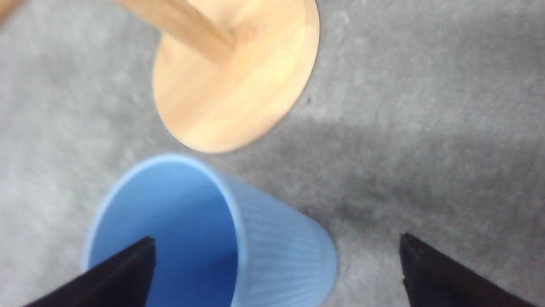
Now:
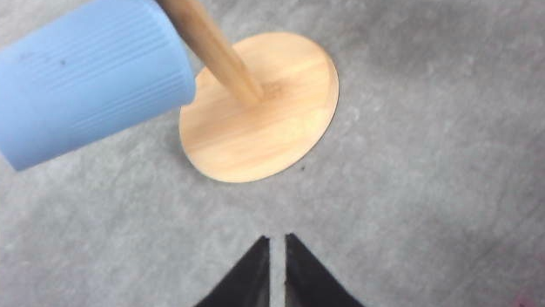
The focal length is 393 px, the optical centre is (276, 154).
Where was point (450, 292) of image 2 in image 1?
[533, 160]
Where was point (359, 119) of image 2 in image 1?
[349, 20]
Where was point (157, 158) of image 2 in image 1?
[149, 157]
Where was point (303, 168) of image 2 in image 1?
[309, 100]
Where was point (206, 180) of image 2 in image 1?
[211, 158]
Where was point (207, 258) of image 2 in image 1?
hidden
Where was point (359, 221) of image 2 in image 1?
[396, 127]
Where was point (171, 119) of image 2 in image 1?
[148, 111]
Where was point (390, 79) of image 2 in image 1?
out of view
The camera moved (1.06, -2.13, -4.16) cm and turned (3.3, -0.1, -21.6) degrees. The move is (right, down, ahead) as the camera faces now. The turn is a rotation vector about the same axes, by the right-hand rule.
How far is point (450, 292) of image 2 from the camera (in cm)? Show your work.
Same point in image 1: (533, 160)
Lens distortion: small
Without the rotation = (533, 160) rotated by (-3.3, 0.1, 21.6) degrees = (512, 278)
Shift in x = 512 - 450 = 62 px
Pixels from centre = 512 - 276 = 236 px
Depth = (focal length * move right - pixels from centre * move ahead) / shift = (393 * 1.06 - 236 * (-4.16)) / 62 = (416.58 - (-981.76)) / 62 = 1398.34 / 62 = 22.6 cm
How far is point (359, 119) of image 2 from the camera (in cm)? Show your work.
Same point in image 1: (349, 20)
Lens distortion: small
Without the rotation = (349, 20) rotated by (-3.3, 0.1, 21.6) degrees = (388, 80)
Shift in y = 80 - 119 = -39 px
Pixels from centre = 80 - 154 = -74 px
Depth = (focal length * move down - pixels from centre * move ahead) / shift = (393 * (-2.13) - (-74) * (-4.16)) / (-39) = (-837.09 - 307.84) / (-39) = -1144.93 / (-39) = 29.4 cm
